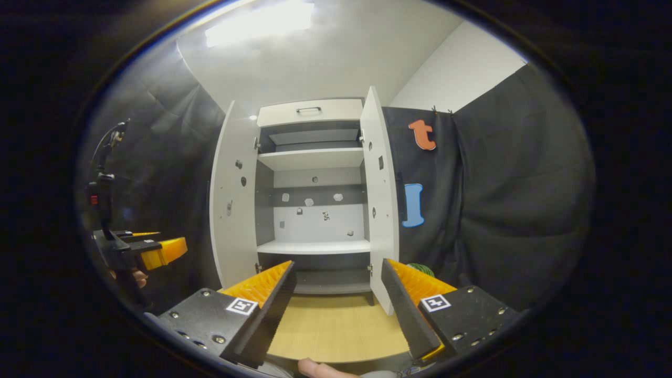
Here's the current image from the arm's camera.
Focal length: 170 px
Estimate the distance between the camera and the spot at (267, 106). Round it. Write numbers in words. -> sixty-nine centimetres
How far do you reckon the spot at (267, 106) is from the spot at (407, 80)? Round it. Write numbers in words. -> two hundred fifteen centimetres
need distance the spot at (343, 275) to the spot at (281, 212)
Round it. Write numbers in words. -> fifty-five centimetres
